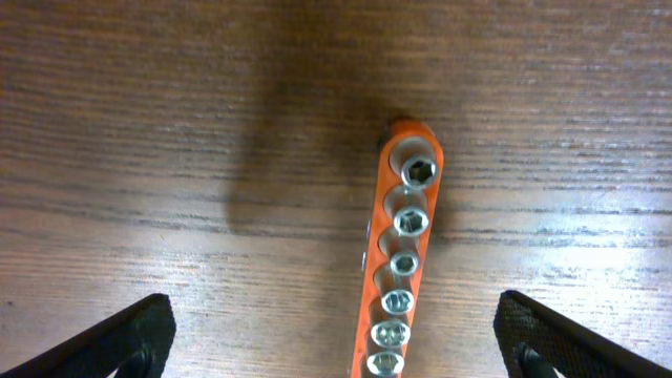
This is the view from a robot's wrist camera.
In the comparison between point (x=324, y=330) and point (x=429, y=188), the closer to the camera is point (x=429, y=188).
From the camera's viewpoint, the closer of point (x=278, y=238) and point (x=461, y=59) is point (x=461, y=59).
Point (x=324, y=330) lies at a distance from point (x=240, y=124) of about 8.1 cm.
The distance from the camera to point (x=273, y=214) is 10.8 cm.
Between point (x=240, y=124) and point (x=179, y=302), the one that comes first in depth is point (x=240, y=124).
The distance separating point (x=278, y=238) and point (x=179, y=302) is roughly 5.0 cm.
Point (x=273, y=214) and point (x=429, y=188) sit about 4.9 cm from each other.
